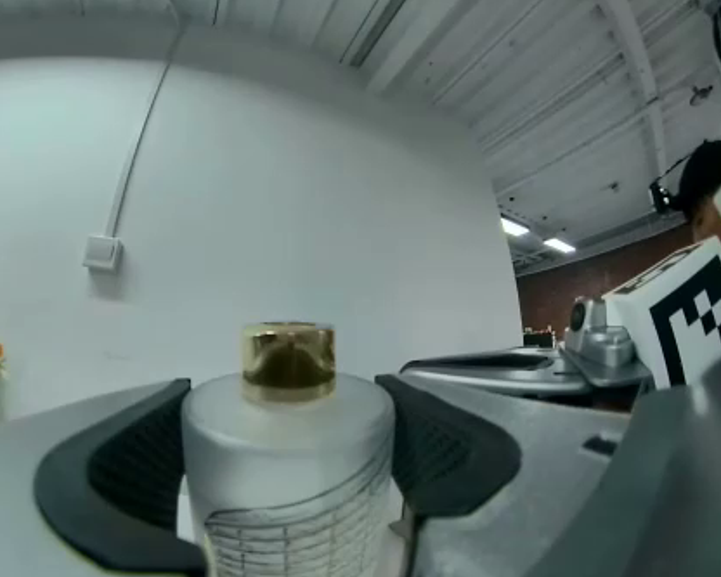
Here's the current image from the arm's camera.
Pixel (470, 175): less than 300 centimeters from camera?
Yes.
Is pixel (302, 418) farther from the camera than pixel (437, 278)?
No.
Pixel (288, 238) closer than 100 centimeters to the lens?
Yes.
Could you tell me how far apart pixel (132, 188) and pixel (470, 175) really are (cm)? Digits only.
179.8
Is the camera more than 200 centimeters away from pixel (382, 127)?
No.
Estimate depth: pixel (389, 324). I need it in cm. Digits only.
97.6
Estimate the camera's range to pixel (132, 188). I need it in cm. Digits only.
53.6
